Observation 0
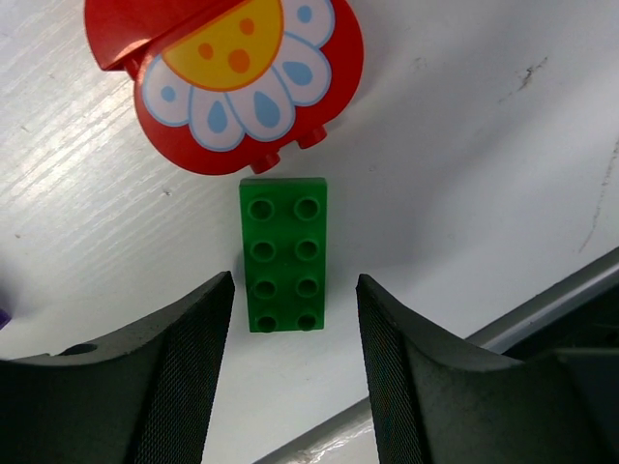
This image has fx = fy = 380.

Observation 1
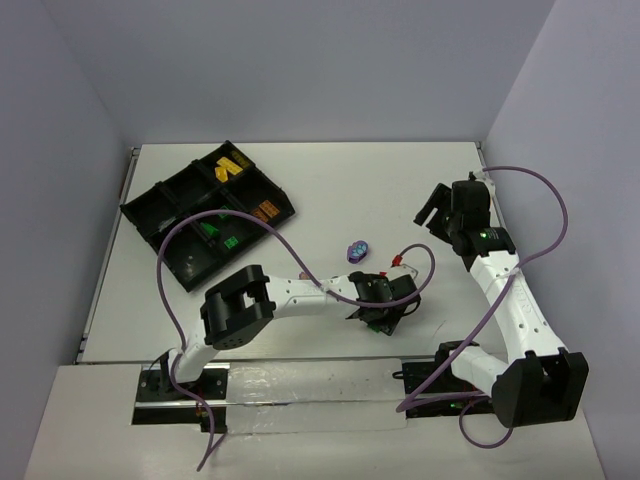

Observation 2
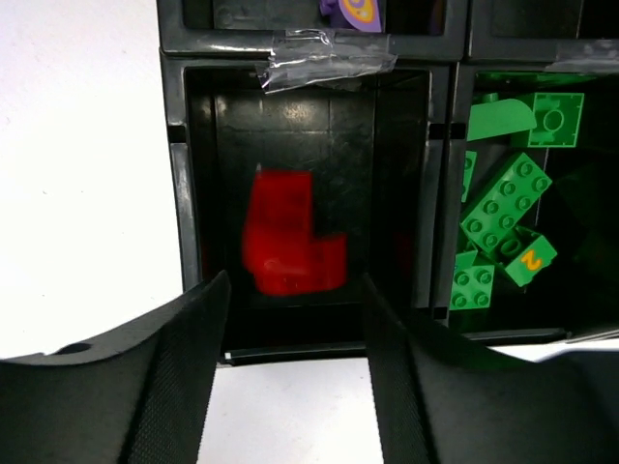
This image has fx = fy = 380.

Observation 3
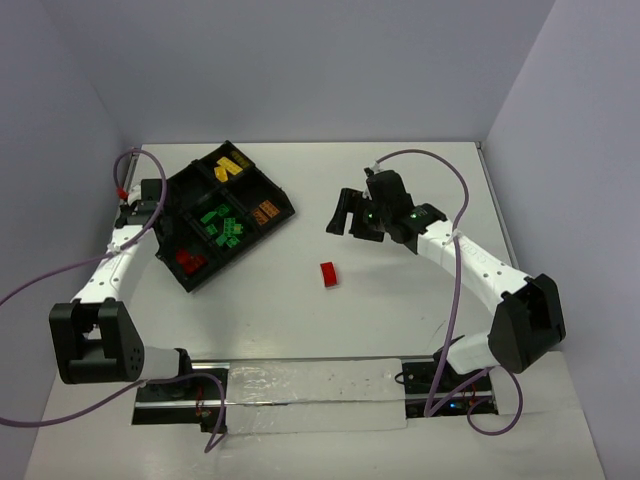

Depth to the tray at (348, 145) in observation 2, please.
roughly 23.9 cm
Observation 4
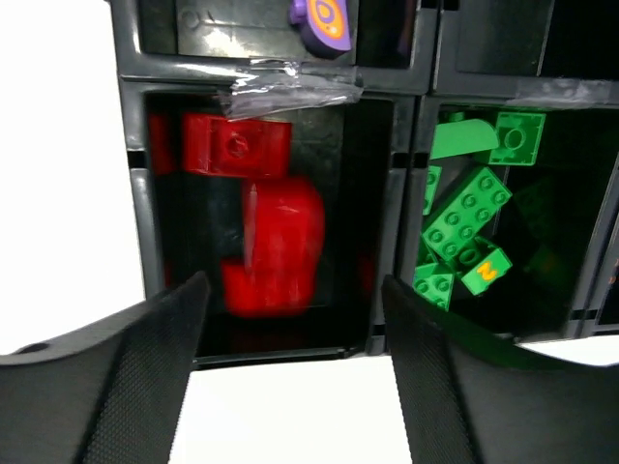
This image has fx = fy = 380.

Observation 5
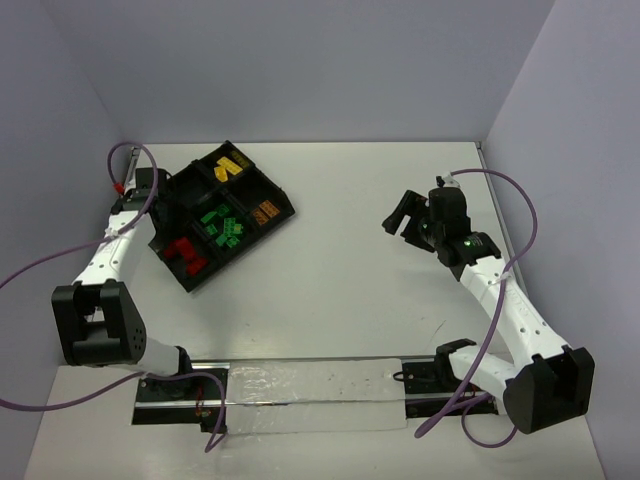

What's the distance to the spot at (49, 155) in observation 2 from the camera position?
roughly 22.7 cm
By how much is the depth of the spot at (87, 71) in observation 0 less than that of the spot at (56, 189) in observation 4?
10.2 cm
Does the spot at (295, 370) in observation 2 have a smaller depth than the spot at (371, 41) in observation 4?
no
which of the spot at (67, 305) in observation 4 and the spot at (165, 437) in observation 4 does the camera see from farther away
the spot at (67, 305) in observation 4
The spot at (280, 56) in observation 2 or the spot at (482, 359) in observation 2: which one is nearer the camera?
the spot at (482, 359) in observation 2
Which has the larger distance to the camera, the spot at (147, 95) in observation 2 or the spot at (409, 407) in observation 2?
the spot at (147, 95) in observation 2
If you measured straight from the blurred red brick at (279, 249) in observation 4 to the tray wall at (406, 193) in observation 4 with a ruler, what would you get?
roughly 7.7 cm
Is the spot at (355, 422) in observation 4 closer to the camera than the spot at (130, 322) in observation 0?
no
